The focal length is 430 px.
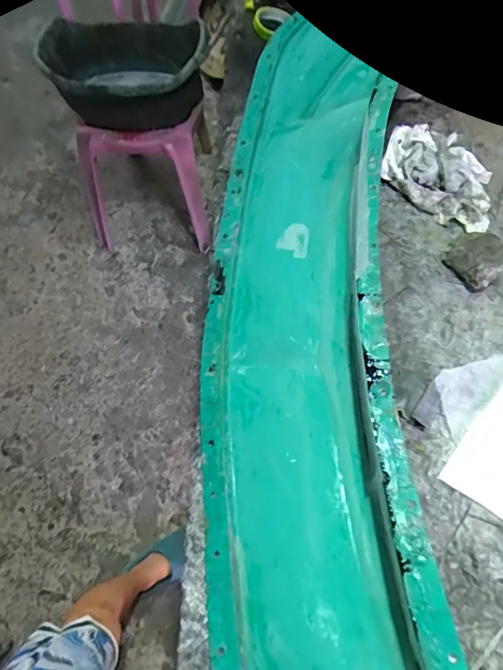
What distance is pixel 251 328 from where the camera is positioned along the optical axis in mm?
642

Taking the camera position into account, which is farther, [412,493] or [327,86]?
[327,86]

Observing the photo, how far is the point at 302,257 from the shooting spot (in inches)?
26.68

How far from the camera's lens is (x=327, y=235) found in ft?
2.29

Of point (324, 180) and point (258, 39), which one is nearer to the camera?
point (324, 180)

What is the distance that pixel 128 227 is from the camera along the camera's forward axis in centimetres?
175.1

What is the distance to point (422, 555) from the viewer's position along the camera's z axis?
0.43 metres

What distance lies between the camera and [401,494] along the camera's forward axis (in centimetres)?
45.9

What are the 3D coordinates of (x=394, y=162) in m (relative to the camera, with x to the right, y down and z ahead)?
(0.261, -0.316, 0.783)

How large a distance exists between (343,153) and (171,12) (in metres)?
1.85

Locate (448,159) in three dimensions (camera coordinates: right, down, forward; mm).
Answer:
(358, -320, 778)

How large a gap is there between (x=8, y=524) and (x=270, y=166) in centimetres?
122.6

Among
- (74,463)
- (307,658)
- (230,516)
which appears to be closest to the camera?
(307,658)

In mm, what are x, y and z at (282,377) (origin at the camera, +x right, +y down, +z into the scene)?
(43, 60, 606)

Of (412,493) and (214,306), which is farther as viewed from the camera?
(214,306)

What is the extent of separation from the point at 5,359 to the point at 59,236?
51.8 cm

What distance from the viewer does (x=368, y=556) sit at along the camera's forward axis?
0.50 meters

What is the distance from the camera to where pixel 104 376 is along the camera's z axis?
1466 mm

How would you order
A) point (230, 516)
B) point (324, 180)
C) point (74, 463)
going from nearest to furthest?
point (230, 516) → point (324, 180) → point (74, 463)

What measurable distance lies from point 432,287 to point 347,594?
1.570 feet

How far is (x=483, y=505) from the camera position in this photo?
22.10 inches

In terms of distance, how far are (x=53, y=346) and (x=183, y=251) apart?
0.58 metres

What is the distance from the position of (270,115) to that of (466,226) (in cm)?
40.6
